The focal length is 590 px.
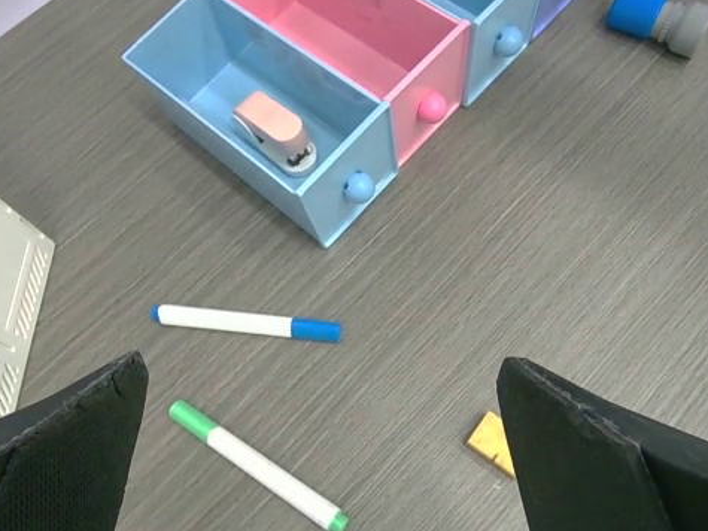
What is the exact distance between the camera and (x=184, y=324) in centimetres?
36.7

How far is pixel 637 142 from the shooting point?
1.307 ft

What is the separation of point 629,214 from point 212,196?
0.278m

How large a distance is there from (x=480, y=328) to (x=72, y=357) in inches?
10.25

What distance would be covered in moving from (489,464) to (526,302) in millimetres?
101

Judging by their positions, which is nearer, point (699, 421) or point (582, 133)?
point (699, 421)

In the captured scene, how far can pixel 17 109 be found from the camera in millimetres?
462

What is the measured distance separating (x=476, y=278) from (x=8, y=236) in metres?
0.292

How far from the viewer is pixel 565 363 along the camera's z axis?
342 mm

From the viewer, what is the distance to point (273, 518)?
320mm

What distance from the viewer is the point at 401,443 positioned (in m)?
0.331

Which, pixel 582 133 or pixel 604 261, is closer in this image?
pixel 604 261

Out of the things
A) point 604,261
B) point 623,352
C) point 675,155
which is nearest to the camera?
point 623,352

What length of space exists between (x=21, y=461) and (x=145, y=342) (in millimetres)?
297

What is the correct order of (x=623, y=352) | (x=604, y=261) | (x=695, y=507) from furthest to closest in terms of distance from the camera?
(x=604, y=261)
(x=623, y=352)
(x=695, y=507)

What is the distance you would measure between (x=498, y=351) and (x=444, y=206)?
0.103m

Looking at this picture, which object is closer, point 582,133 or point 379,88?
point 582,133

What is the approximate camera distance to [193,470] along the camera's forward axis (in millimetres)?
335

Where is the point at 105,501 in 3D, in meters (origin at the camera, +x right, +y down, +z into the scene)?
(-0.052, 0.049, 0.118)

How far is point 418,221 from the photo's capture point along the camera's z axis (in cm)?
38.9

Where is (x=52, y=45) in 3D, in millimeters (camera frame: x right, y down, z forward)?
(-251, -183, 488)

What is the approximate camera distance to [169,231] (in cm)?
40.2

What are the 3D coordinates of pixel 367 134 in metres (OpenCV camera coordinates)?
(0.007, -0.073, 0.336)
